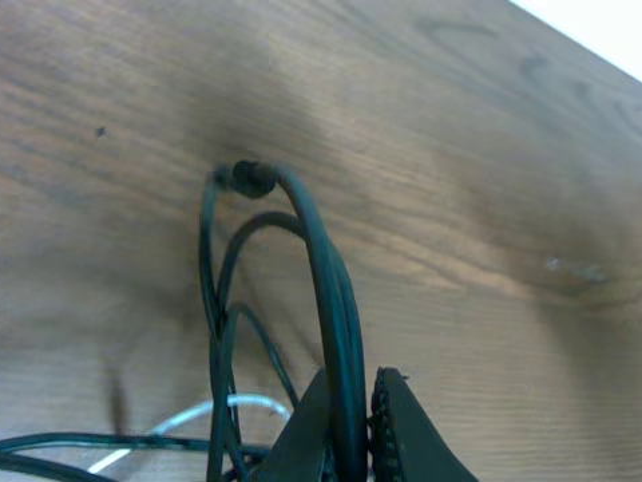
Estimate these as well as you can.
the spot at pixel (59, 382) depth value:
22.3 centimetres.
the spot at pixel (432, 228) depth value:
34.4 centimetres.
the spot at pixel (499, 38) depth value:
45.0 centimetres.
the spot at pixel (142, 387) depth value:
23.6 centimetres.
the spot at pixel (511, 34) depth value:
46.2 centimetres.
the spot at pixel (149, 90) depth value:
27.9 centimetres.
